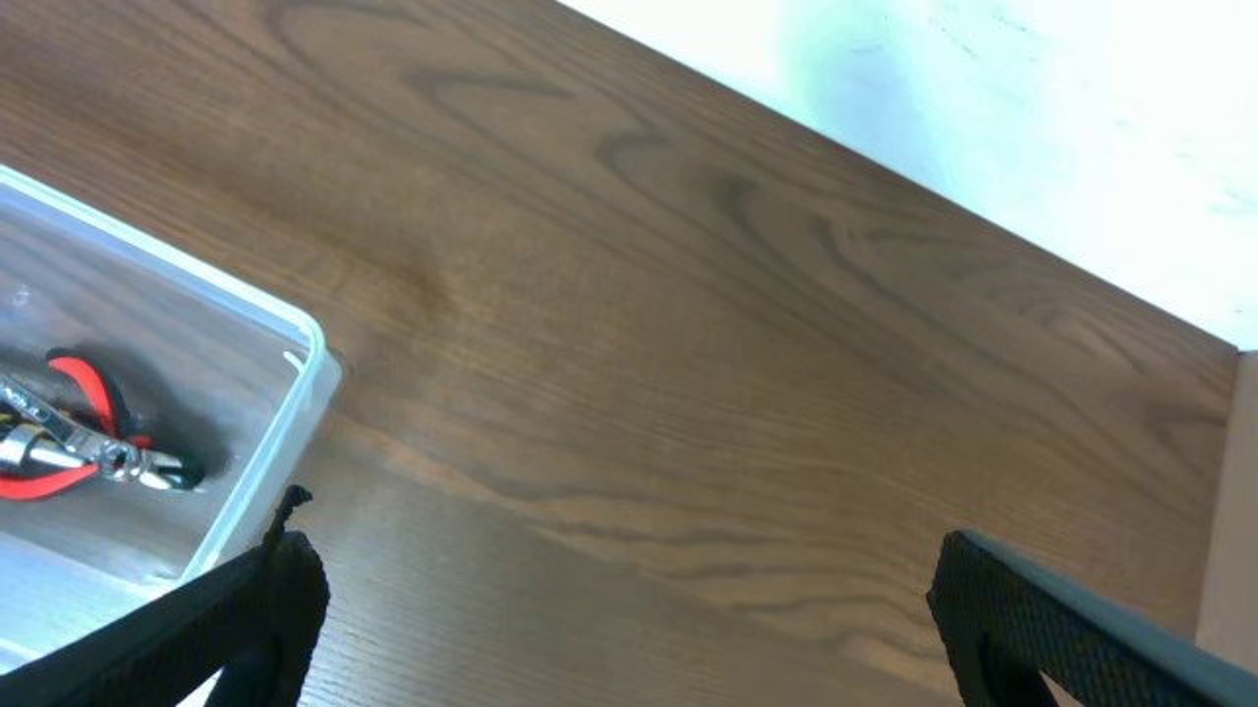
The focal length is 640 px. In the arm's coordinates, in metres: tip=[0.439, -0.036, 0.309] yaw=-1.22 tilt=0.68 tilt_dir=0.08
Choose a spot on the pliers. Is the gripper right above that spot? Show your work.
Pliers: at (107, 444)
Going straight down, the gripper lands at: (520, 516)
Error right in the image ≈ -0.226 m
Error up in the image ≈ 0.038 m
Image right, in the arm's axes = (cos(yaw), sin(yaw)) = (cos(-1.22), sin(-1.22)) = (0.344, -0.939)
Image up, in the arm's axes = (-sin(yaw), cos(yaw)) = (0.939, 0.344)
Move = error right × image right + error up × image up = -0.226 × (0.344, -0.939) + 0.038 × (0.939, 0.344) = (-0.042, 0.225) m
Goal = tip + move = (0.439, -0.036) + (-0.042, 0.225) = (0.397, 0.189) m
Length of the move = √((-0.042)² + 0.225²) = 0.229 m
Lined up (within 0.02 m)? 0.229 ≥ 0.02, so no
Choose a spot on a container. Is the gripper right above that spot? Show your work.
Container: at (211, 352)
Going straight down, the gripper lands at: (520, 516)
Error right in the image ≈ -0.190 m
Error up in the image ≈ 0.096 m
Image right, in the arm's axes = (cos(yaw), sin(yaw)) = (cos(-1.22), sin(-1.22)) = (0.344, -0.939)
Image up, in the arm's axes = (-sin(yaw), cos(yaw)) = (0.939, 0.344)
Move = error right × image right + error up × image up = -0.190 × (0.344, -0.939) + 0.096 × (0.939, 0.344) = (0.025, 0.211) m
Goal = tip + move = (0.439, -0.036) + (0.025, 0.211) = (0.464, 0.175) m
Length of the move = √(0.025² + 0.211²) = 0.212 m
Lined up (within 0.02 m)? 0.212 ≥ 0.02, so no
